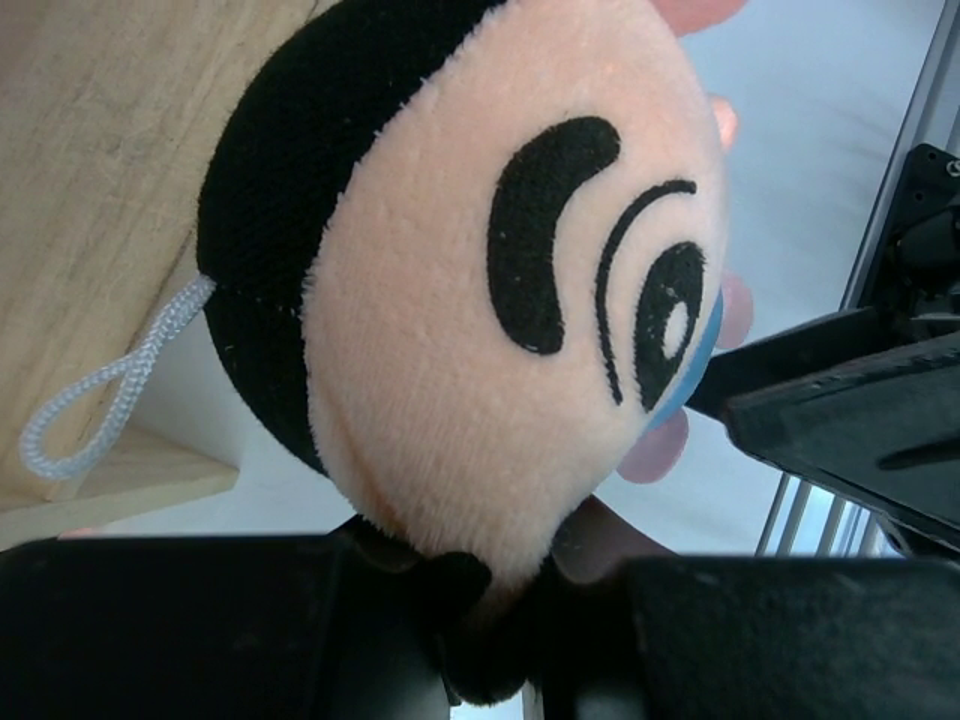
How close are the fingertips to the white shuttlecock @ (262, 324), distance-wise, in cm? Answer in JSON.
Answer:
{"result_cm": null}
Give a pixel on a black-haired doll, and its distance along the optical axis in cm. Answer in JSON.
Answer:
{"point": [495, 300], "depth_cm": 7.1}
